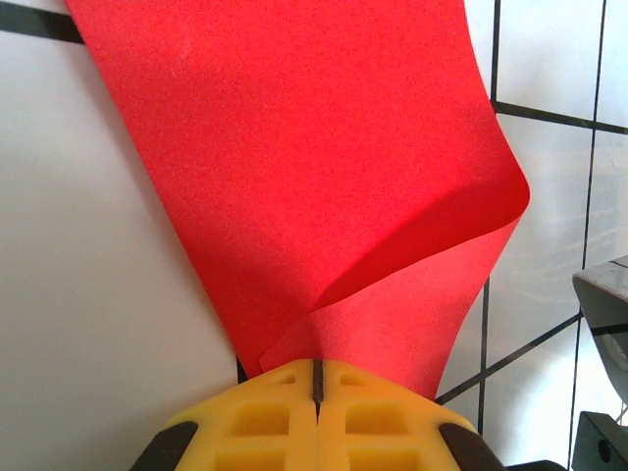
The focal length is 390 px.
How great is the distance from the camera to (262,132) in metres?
0.081

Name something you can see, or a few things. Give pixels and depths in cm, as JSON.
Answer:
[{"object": "sheet", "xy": [314, 187], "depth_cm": 9.0}]

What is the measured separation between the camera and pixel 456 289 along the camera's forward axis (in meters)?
0.122

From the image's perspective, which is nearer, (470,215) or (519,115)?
(470,215)

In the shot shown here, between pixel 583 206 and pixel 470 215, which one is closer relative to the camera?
pixel 470 215

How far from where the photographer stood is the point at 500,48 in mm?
134

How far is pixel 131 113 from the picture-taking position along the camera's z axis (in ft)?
0.215

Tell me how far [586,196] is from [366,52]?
166mm

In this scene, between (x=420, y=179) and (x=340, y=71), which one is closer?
(x=340, y=71)

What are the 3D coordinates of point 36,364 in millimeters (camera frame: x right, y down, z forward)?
(-44, 20, 61)

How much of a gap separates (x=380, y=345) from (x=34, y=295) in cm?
7.9

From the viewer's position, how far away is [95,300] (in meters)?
0.065

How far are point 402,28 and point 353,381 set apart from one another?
0.088m

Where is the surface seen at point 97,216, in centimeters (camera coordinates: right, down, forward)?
(-3.6, -0.4, 6.4)

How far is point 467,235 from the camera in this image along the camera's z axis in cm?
12.1

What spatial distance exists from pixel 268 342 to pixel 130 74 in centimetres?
5.9

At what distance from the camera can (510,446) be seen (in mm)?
172

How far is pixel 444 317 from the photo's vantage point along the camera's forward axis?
12.1cm
